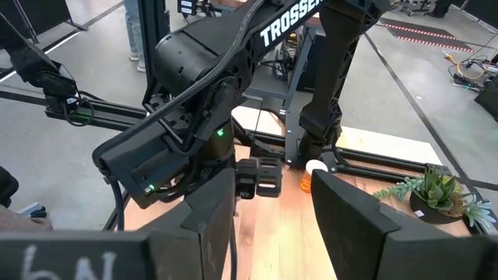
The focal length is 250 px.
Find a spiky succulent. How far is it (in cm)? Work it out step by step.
Position in the image: (476, 207)
Edge pixels: (466, 215), (489, 208)
Span in pixels = √((489 - 466)² + (215 - 208)²) = 24 px
True span ≈ 4.8 cm
Distance from the camera = focal length · true span / span in pixels = 250 · 4.8 / 24 = 50.0 cm
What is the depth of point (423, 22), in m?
4.789
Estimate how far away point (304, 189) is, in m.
0.565
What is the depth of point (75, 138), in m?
1.656
